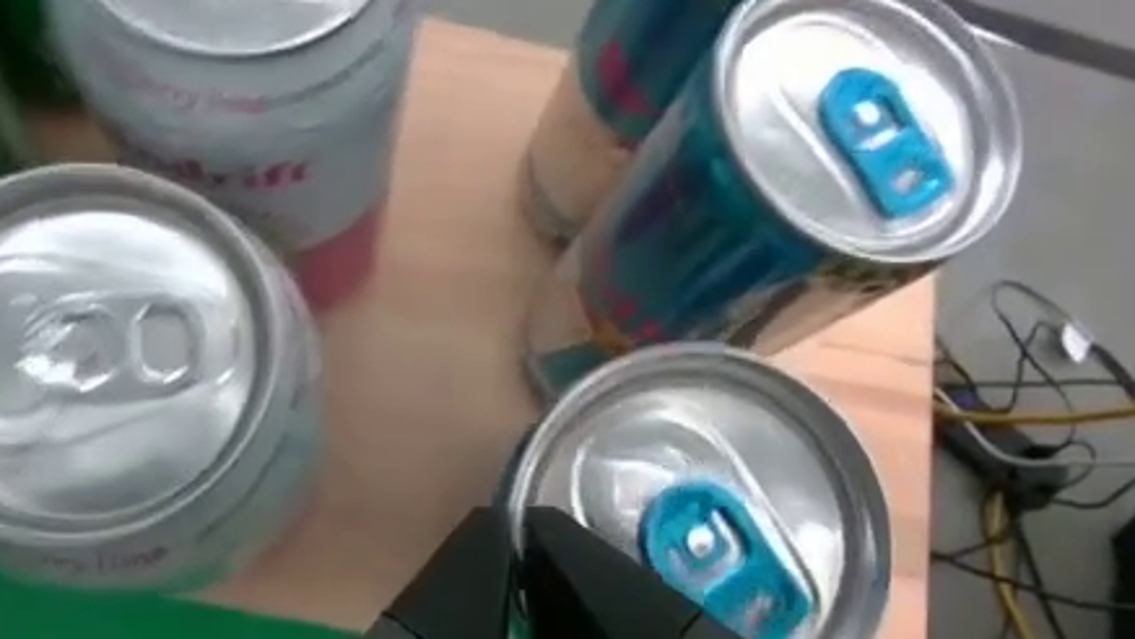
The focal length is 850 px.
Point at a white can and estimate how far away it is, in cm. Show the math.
Pixel: (94, 357)
Endpoints: (93, 167), (93, 585)
Span in pixels = 585 - 167 = 418 px
Actual span ~ 6.0 cm
Depth = focal length * actual span / span in pixels = 850 * 6.0 / 418 = 12.2 cm
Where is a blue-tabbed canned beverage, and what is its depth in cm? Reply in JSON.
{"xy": [827, 164], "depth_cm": 12.9}
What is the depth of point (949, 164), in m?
0.132
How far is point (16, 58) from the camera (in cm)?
22.5
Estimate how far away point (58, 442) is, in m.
0.112
